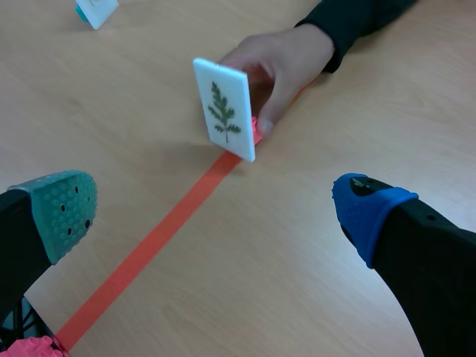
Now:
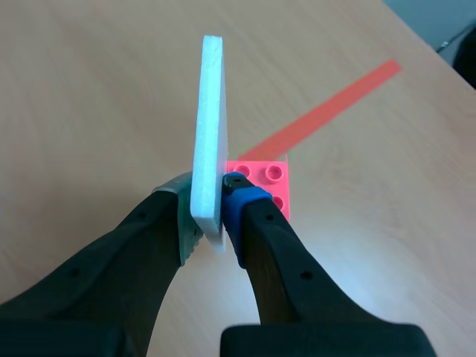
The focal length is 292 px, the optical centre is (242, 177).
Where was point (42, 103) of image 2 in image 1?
[143, 110]
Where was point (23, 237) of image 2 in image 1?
[161, 182]
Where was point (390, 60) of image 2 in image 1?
out of view
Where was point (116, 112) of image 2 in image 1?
[186, 99]
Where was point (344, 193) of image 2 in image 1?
[365, 97]
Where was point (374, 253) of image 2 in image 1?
[401, 131]
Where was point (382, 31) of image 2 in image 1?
out of view
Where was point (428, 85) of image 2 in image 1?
out of view
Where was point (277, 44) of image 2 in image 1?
[281, 10]
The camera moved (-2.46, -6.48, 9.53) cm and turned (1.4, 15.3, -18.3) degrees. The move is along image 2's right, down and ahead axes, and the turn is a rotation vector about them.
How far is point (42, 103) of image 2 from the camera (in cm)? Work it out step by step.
In image 1: (143, 110)
Lens distortion: small
Without the rotation = (143, 110) rotated by (-1.4, -15.3, 18.3) degrees = (78, 65)
Disparity in y = 65 − 103 = -38 px
Pixels from centre = 65 − 177 = -112 px
Depth = (focal length × move down − pixels from centre × move ahead) ÷ disparity = (292 × (-6.48) − (-112) × 9.53) ÷ (-38) = (-1892.16 − (-1067.36)) ÷ (-38) = -824.8 ÷ (-38) = 21.7 cm
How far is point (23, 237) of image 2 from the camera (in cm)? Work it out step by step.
In image 1: (161, 182)
Lens distortion: small
Without the rotation = (161, 182) rotated by (-1.4, -15.3, 18.3) degrees = (71, 148)
Disparity in y = 148 − 237 = -89 px
Pixels from centre = 148 − 177 = -29 px
Depth = (focal length × move down − pixels from centre × move ahead) ÷ disparity = (292 × (-6.48) − (-29) × 9.53) ÷ (-89) = (-1892.16 − (-276.37)) ÷ (-89) = -1615.79 ÷ (-89) = 18.2 cm
